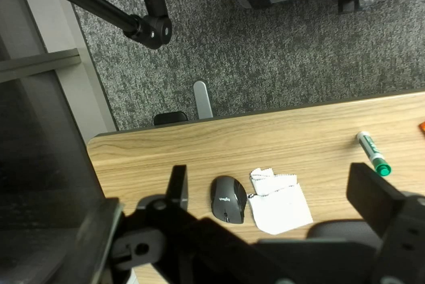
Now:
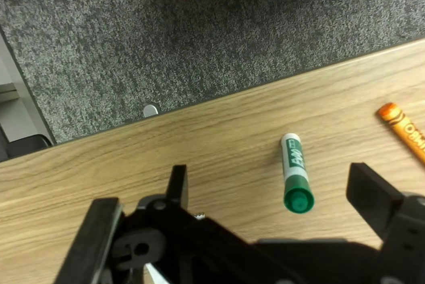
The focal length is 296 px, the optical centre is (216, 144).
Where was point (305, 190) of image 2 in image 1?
[387, 165]
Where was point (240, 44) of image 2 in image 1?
[287, 36]
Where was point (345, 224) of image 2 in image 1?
hidden
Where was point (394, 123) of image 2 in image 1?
out of view
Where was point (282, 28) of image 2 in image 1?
[326, 27]
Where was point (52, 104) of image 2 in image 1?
[110, 71]
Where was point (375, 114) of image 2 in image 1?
[418, 126]
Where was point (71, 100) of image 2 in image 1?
[128, 69]
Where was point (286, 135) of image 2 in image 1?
[361, 132]
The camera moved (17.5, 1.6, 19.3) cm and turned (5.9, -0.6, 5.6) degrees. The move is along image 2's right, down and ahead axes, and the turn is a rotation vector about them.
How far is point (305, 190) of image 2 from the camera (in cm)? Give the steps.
Match in image 1: (387, 165)
Lens distortion: small
Corrected for the turn = (387, 165) rotated by (-5.9, 0.6, -5.6) degrees = (396, 179)
Shift in x = 396 - 305 = 91 px
Pixels from centre = 396 - 216 = 180 px
Depth = (focal length * move right - pixels from centre * move ahead) / shift = (296 * 17.5 - 180 * 19.3) / 91 = (5180 - 3474) / 91 = 1706 / 91 = 18.7 cm
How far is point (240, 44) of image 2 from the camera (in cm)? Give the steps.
Match in image 1: (287, 36)
Lens distortion: small
Corrected for the turn = (287, 36) rotated by (-5.9, 0.6, -5.6) degrees = (279, 63)
Shift in x = 279 - 240 = 39 px
Pixels from centre = 279 - 216 = 63 px
Depth = (focal length * move right - pixels from centre * move ahead) / shift = (296 * 17.5 - 63 * 19.3) / 39 = (5180 - 1215.9) / 39 = 3964.1 / 39 = 101.6 cm
